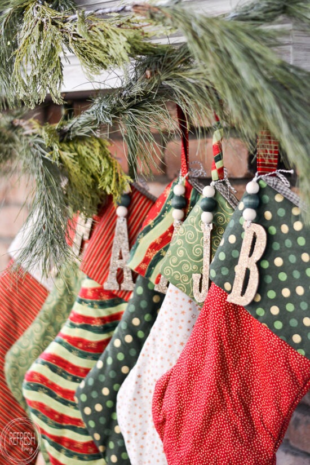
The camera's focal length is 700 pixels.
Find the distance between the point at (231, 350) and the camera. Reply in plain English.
I'd say 1010 millimeters.
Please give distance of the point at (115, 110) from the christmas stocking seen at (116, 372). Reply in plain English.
Somewhere around 442 millimeters.
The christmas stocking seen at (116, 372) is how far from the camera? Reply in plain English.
Roughly 1160 millimeters from the viewpoint.
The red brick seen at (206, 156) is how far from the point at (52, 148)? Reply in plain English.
Around 317 millimeters.
